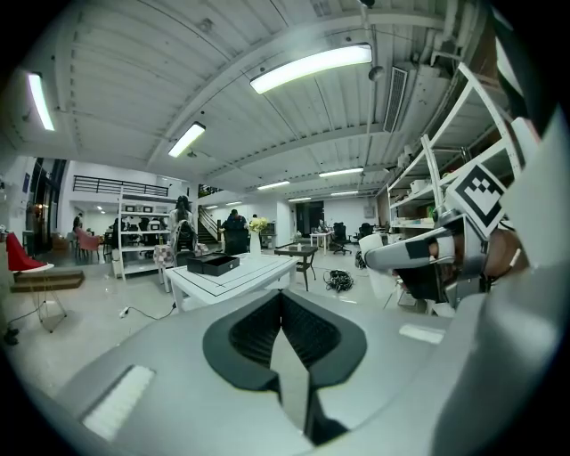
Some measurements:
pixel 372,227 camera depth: 453.9 centimeters.
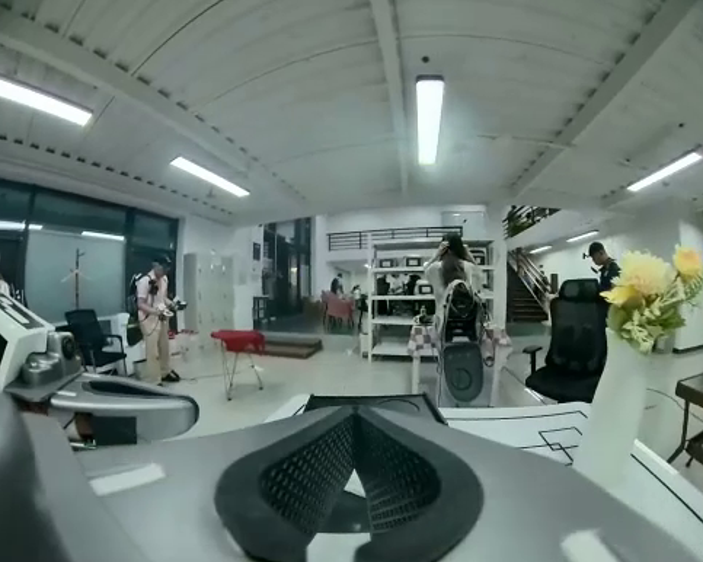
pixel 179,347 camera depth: 300.4 centimeters.
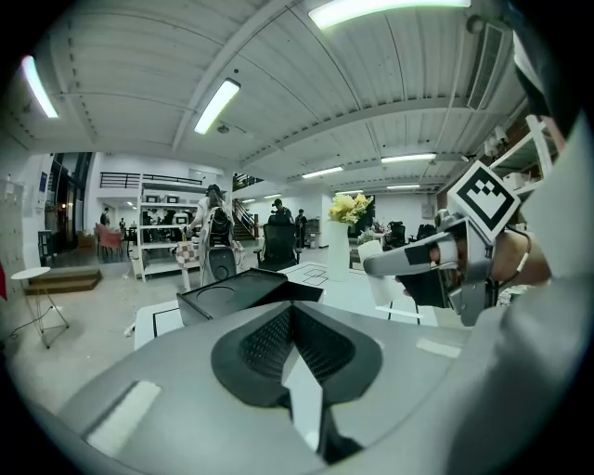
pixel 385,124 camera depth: 192.4 centimeters.
